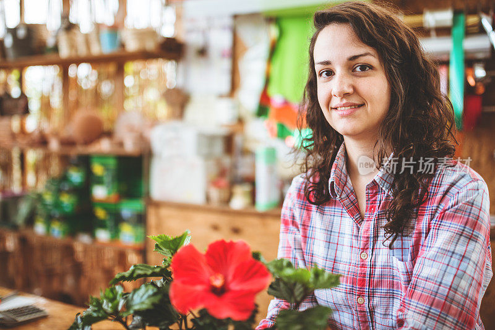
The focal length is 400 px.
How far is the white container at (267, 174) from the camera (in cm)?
226.2
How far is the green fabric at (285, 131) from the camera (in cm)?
250.4
